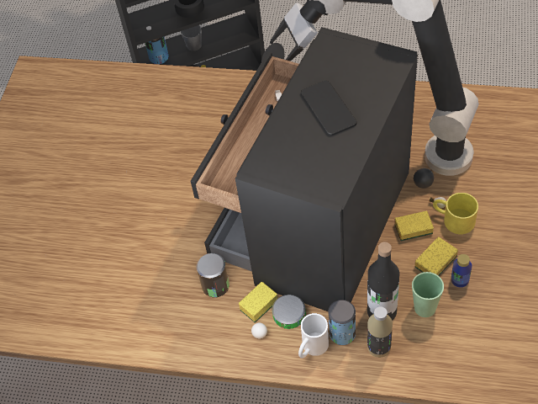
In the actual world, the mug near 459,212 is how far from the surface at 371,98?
1.7 ft
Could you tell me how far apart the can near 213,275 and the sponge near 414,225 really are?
1.8 ft
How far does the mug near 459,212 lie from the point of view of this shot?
8.2 ft
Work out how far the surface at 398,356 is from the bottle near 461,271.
0.9 ft
